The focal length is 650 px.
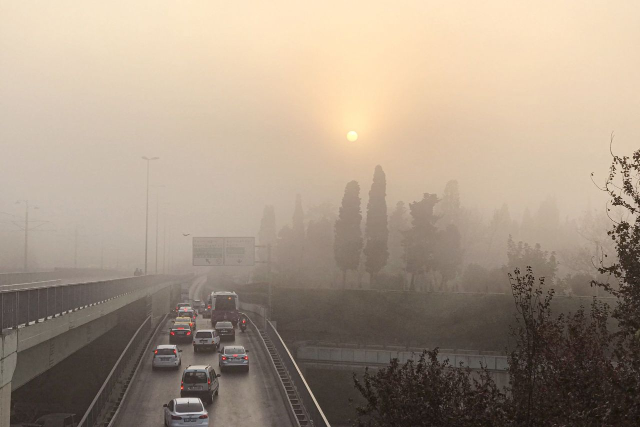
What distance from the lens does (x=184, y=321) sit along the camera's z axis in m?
59.3

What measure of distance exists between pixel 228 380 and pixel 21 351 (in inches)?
673

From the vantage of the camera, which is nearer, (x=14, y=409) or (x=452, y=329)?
(x=14, y=409)

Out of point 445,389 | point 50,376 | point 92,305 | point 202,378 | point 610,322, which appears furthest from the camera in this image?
point 610,322

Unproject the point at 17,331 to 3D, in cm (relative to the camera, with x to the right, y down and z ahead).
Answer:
(-932, 363, 1995)

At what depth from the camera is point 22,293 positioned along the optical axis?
2116 centimetres

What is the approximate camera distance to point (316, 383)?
54.8 m

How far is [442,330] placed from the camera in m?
76.5

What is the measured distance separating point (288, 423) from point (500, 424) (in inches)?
623

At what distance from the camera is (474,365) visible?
2083 inches

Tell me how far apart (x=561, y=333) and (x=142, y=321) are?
213ft

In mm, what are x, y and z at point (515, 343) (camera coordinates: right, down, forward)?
(19547, 13015, 64875)

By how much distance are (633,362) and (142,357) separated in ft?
120

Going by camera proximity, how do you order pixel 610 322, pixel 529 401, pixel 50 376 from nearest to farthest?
pixel 529 401 → pixel 50 376 → pixel 610 322

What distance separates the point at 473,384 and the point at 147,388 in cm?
2493

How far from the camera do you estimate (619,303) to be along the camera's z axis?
14172mm

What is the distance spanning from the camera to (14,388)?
21781 millimetres

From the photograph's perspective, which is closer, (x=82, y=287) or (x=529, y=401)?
(x=529, y=401)

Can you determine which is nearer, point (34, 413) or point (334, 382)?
point (34, 413)

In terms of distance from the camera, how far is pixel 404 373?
17.8m

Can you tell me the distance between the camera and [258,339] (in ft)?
181

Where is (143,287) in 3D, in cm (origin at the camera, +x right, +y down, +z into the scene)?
(-1946, 823, 7156)

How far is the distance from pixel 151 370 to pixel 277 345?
8160 mm
